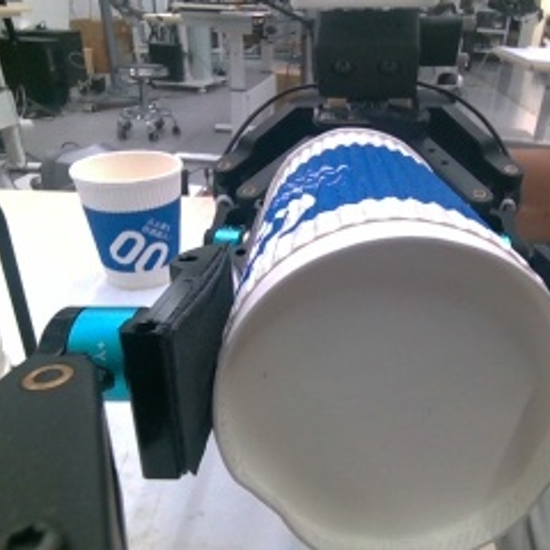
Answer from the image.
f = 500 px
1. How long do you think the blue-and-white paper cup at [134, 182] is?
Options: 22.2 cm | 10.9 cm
10.9 cm
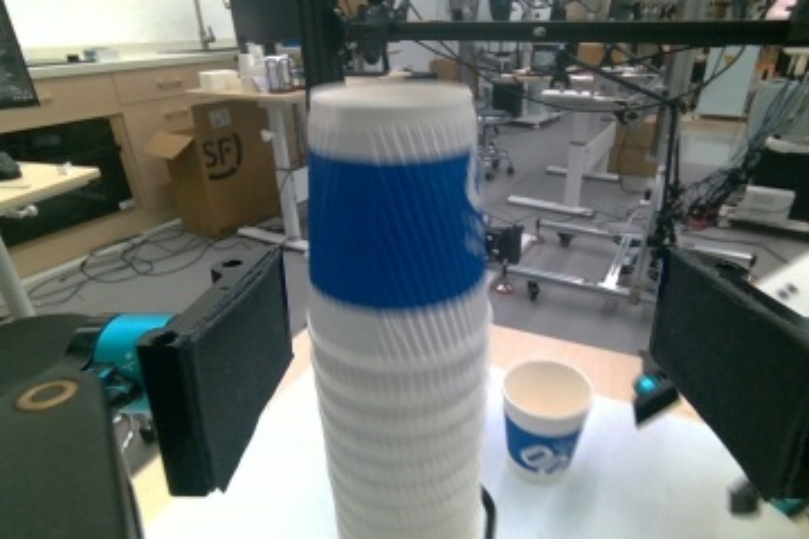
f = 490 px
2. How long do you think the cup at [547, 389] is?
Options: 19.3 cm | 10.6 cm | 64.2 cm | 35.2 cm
10.6 cm
